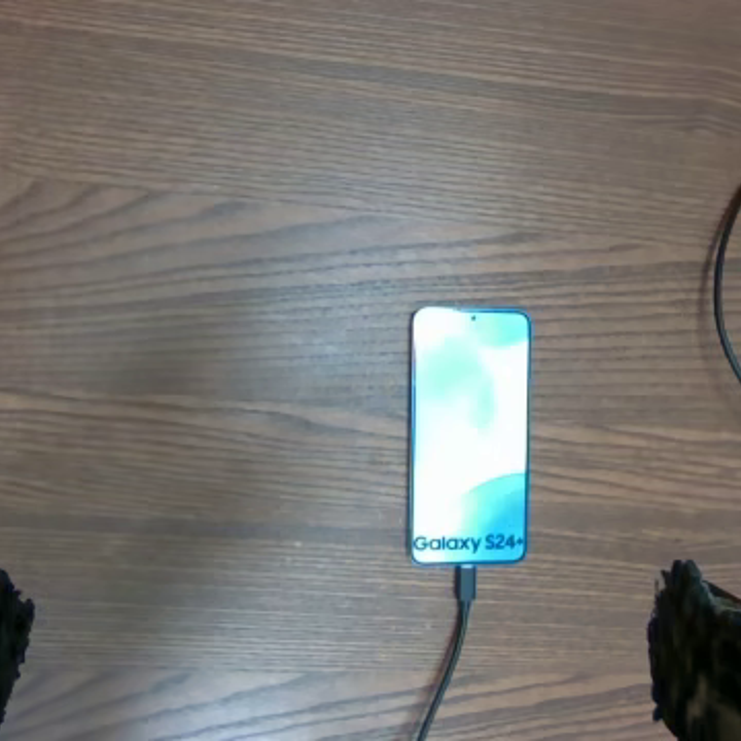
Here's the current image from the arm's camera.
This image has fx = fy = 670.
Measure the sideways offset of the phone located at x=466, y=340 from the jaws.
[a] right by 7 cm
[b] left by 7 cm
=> a
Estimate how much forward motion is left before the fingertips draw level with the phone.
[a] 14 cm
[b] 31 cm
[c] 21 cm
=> b
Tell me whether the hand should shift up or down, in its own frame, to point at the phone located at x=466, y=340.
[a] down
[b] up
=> a
